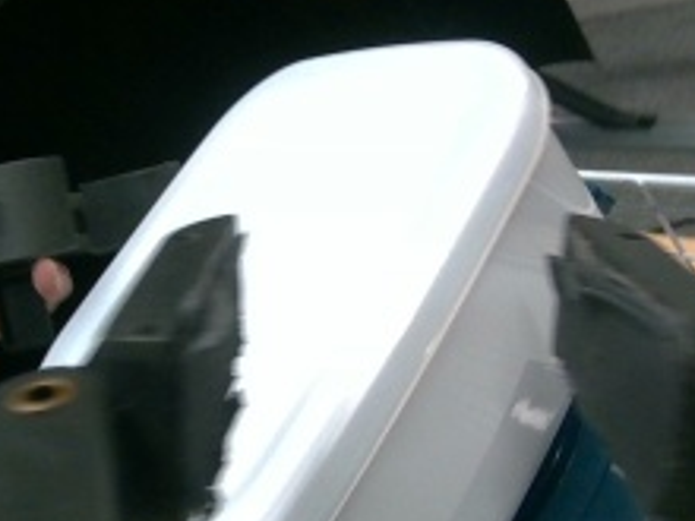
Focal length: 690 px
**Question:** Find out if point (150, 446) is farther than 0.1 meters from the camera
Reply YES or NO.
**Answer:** NO.

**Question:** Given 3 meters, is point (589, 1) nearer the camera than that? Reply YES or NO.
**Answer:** YES.

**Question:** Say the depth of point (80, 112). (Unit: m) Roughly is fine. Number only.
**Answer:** 1.2

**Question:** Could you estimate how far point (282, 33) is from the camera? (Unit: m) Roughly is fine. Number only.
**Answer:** 1.4

